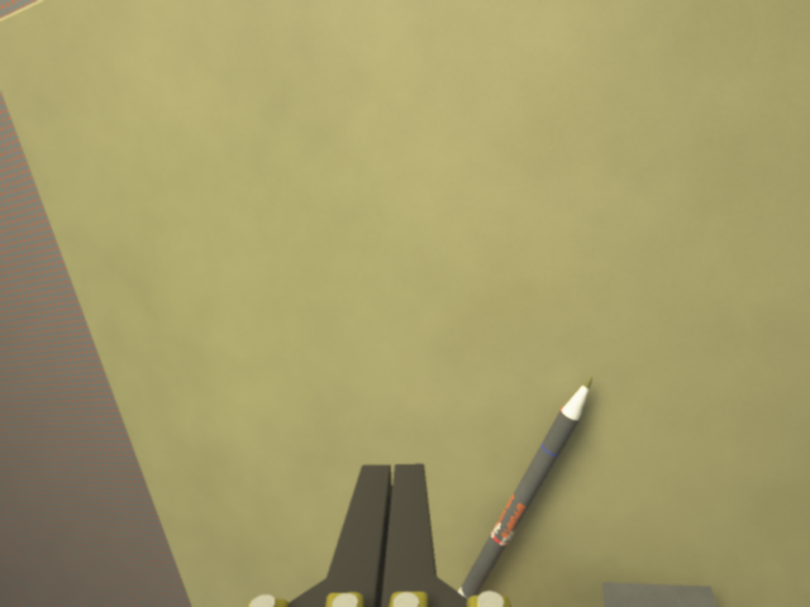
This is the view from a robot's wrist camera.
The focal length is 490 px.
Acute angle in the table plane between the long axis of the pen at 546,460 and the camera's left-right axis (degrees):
71
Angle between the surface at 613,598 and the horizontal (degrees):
90
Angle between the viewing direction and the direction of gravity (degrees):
25
